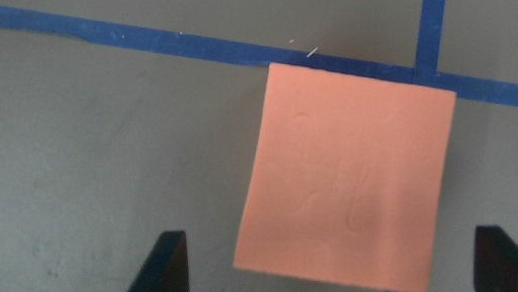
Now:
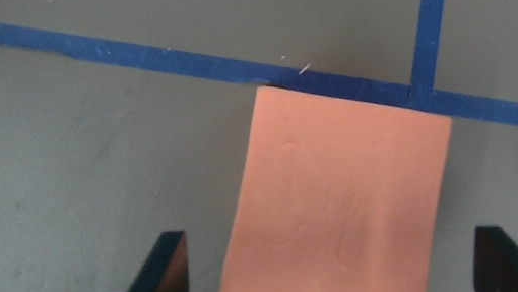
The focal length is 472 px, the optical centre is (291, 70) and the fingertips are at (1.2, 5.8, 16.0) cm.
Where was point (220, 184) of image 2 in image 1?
[232, 162]
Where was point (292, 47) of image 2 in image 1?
[300, 30]
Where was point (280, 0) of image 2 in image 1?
out of view
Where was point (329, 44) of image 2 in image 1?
[336, 28]
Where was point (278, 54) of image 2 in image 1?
[287, 37]
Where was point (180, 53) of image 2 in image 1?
[192, 37]
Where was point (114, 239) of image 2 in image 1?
[129, 216]
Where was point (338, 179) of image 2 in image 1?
[348, 149]
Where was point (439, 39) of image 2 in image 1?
[442, 23]
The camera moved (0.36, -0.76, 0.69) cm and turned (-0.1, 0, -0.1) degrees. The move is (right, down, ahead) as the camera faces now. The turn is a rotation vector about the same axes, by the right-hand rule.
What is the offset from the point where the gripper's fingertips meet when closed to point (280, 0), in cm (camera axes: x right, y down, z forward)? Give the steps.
Match in image 1: out of view, so can't triangulate
Estimated depth ≈ 19.9 cm
Right of the camera = (x − centre x) × depth ÷ focal length = (280 − 291) × 19.9 ÷ 472 = -0.5 cm
Down from the camera = (y − centre y) × depth ÷ focal length = (0 − 70) × 19.9 ÷ 472 = -3.0 cm
Offset = (right, down, depth) − fingertips = (-0.5, -3.0, 19.9) − (1.2, 5.8, 16.0) = (-1.7, -8.8, 3.9) cm
Would closing now pinch that exact spot? no
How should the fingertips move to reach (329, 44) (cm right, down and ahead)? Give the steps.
Match in image 1: (336, 28)
Lens distortion: small
With the camera's turn undone = (336, 28) rotated by (0.1, 0, 0.1) degrees = (336, 27)
Parallax in y = 27 − 44 = -17 px
Pixels from centre = 27 − 70 = -43 px
Depth = (focal length × move down − pixels from centre × move ahead) ÷ parallax = (472 × (-0.76) − (-43) × 0.69) ÷ (-17) = (-358.72 − (-29.67)) ÷ (-17) = -329.05 ÷ (-17) = 19.4 cm
Right of the camera = (x − centre x) × depth ÷ focal length = (329 − 291) × 19.4 ÷ 472 = 1.6 cm
Down from the camera = (y − centre y) × depth ÷ focal length = (44 − 70) × 19.4 ÷ 472 = -1.1 cm
Offset = (right, down, depth) − fingertips = (1.6, -1.1, 19.4) − (1.2, 5.8, 16.0) = (0.4, -6.9, 3.4) cm
Would closing now pinch that exact spot? no
